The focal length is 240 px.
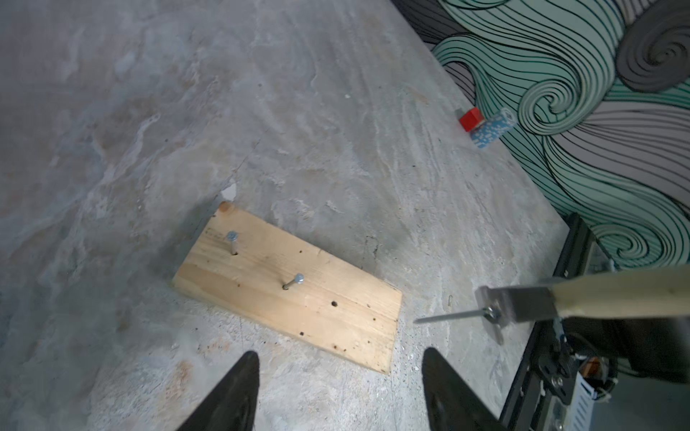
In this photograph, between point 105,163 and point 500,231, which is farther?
point 500,231

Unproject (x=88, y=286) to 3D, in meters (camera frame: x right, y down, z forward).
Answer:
(-0.205, 0.050, 0.196)

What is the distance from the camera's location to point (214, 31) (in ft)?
1.108

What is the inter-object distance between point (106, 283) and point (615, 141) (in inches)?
32.19

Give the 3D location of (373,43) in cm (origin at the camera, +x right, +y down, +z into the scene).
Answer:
(6.6, -33.1, 48.3)

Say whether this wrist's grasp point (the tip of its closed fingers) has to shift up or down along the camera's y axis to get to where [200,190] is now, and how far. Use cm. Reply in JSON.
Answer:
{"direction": "up", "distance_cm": 8.0}

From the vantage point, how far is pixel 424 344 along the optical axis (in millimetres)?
296

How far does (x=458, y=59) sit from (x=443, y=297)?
0.552m

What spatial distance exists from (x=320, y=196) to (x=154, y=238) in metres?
0.176

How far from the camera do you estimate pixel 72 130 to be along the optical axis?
23.0 centimetres

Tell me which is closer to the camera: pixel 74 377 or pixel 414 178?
pixel 74 377

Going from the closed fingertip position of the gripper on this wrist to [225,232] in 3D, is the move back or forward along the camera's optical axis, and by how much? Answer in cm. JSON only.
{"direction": "forward", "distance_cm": 11.9}

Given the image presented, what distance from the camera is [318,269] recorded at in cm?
23.5

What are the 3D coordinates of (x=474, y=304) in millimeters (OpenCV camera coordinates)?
(193, 114, 350)

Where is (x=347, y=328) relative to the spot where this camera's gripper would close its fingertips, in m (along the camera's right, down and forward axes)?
(0.006, 0.044, 0.130)

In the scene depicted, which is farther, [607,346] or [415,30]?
[415,30]

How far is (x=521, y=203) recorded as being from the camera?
49.1cm

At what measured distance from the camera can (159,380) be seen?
0.192m

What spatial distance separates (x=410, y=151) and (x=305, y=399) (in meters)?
0.361

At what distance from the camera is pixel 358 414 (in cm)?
24.0

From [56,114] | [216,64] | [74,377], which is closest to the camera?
[74,377]

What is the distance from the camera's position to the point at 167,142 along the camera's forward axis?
26.0 centimetres

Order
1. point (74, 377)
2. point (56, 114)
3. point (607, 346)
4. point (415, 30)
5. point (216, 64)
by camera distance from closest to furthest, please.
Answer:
point (74, 377) < point (56, 114) < point (216, 64) < point (607, 346) < point (415, 30)

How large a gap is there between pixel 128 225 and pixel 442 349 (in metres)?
0.363

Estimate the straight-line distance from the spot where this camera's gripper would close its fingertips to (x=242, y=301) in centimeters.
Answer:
13.3

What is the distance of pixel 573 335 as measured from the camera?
36.9cm

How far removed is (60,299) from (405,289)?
328 mm
